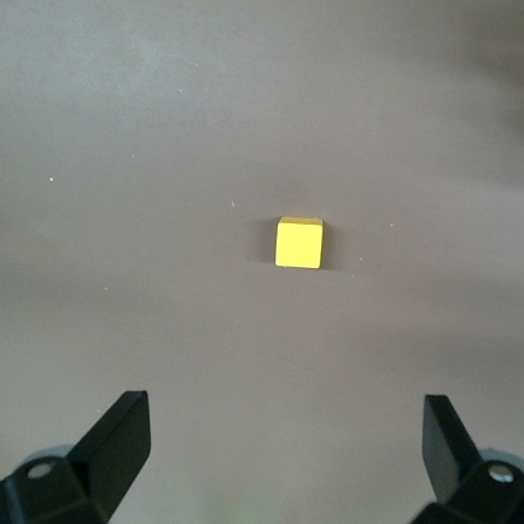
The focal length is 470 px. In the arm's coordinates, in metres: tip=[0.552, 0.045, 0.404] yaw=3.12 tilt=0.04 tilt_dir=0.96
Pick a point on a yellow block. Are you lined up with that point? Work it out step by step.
Yellow block: at (298, 237)
Going straight down, the gripper lands at: (316, 241)
Gap right in the picture ≈ -0.019 m
Gap up in the picture ≈ 0.005 m
Picture right, in the arm's axes = (cos(yaw), sin(yaw)) = (cos(3.12), sin(3.12)) = (-1.000, 0.022)
Picture up, in the arm's axes = (-sin(yaw), cos(yaw)) = (-0.022, -1.000)
Move = gap right · picture right + gap up · picture up = -0.019 · (-1.000, 0.022) + 0.005 · (-0.022, -1.000) = (0.019, -0.005) m
Target = tip + move = (0.552, 0.045) + (0.019, -0.005) = (0.571, 0.040) m
Length of the move = √(0.019² + (-0.005)²) = 0.01965 m
Lined up (within 0.02 m)? 0.01965 < 0.02, so yes
